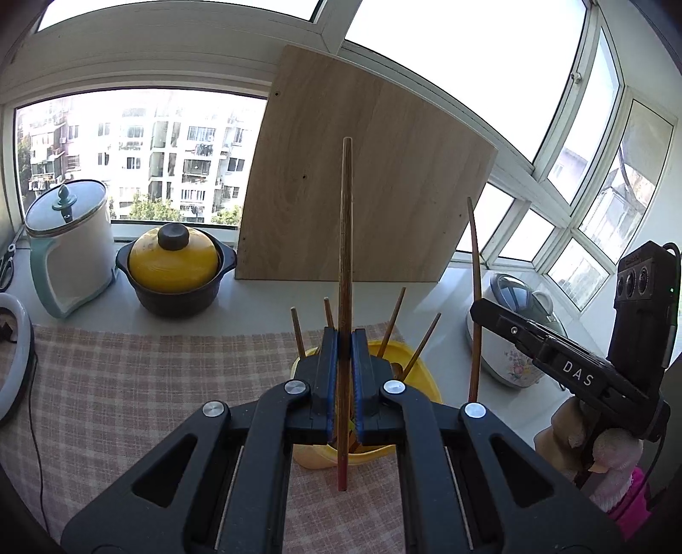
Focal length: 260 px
Which has the lower depth value, the spot at (161, 129) or the spot at (320, 415)? The spot at (320, 415).
Which has the lower depth value, the spot at (165, 291) or the spot at (561, 238)? The spot at (165, 291).
Which has the lower depth value, the spot at (391, 223) or the spot at (353, 347)? The spot at (353, 347).
